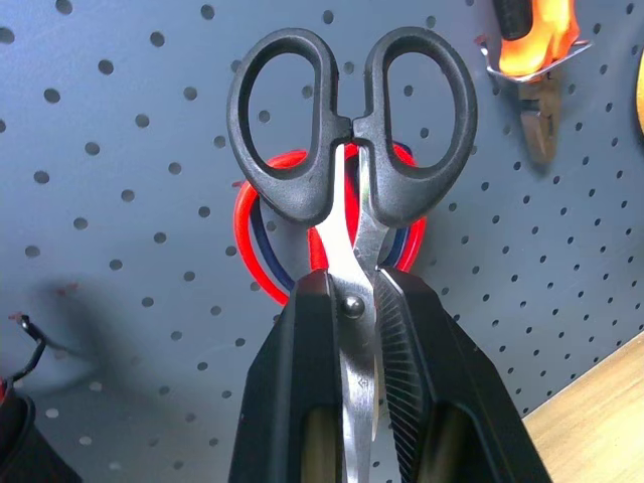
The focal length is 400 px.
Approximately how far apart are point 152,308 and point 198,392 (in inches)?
2.31

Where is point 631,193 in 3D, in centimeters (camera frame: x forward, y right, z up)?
(26.1, 20.7, 3.3)

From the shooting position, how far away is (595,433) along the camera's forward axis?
0.28 meters

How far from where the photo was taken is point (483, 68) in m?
0.20

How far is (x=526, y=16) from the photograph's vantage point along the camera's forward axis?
7.09 inches

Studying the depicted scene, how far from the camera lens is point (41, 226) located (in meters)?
0.17

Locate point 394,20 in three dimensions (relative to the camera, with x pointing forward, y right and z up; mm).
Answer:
(181, 34, 103)

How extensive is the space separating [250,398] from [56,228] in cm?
15.4

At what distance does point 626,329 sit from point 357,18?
31.0cm

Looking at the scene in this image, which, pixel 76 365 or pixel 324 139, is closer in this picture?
pixel 324 139

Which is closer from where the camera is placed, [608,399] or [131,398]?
[131,398]

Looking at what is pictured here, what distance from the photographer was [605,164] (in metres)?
0.25

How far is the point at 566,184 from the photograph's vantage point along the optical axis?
24.2cm

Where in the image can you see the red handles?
[257,262]

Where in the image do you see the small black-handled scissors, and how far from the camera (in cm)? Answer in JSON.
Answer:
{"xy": [351, 125], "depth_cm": 9.9}

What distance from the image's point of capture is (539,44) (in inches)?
7.27

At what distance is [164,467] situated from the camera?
0.764ft

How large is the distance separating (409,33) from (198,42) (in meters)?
0.10

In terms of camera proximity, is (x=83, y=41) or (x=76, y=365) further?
(x=76, y=365)
